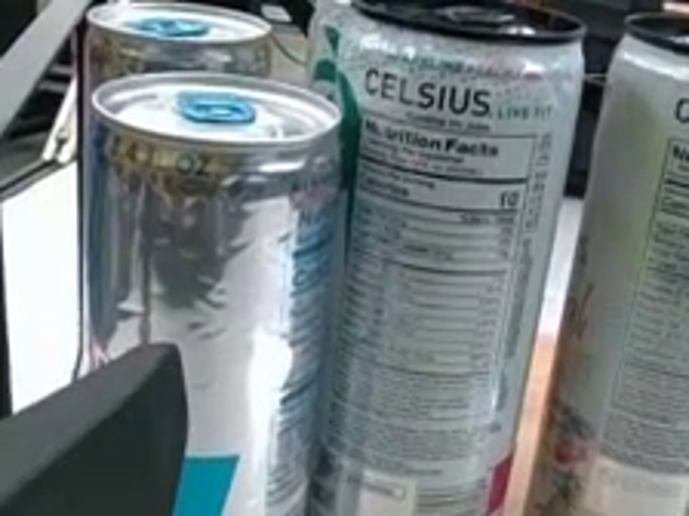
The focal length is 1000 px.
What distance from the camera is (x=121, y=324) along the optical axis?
0.707ft

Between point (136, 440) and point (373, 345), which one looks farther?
point (373, 345)

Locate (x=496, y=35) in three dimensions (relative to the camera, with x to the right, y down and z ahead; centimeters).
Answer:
(3.3, -4.8, 21.1)

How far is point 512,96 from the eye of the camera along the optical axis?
21.2 centimetres

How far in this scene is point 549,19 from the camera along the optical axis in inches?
9.17

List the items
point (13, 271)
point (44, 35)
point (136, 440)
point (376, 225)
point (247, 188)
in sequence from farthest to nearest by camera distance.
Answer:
point (13, 271)
point (44, 35)
point (376, 225)
point (247, 188)
point (136, 440)

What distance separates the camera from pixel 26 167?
2.192ft

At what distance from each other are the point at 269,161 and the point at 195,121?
1.8 centimetres

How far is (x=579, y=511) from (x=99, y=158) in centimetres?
15.8

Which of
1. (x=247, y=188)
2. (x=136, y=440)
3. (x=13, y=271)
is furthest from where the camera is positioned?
(x=13, y=271)

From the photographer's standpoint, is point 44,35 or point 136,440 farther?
point 44,35

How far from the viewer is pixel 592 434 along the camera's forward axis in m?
0.261

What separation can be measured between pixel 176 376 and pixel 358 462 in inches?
5.98

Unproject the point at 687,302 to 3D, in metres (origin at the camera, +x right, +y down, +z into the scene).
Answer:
(0.084, 0.011, 0.238)

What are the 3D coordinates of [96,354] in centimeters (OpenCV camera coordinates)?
(-5.4, 2.1, 22.4)

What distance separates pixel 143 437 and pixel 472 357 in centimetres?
14.8

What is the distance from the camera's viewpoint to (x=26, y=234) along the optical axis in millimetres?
561

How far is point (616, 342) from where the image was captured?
0.249m

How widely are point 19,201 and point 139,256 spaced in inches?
17.10

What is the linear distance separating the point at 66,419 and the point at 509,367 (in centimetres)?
16.8

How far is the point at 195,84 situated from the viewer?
232mm

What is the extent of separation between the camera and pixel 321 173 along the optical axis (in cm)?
21.0

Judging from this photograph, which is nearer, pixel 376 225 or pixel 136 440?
pixel 136 440
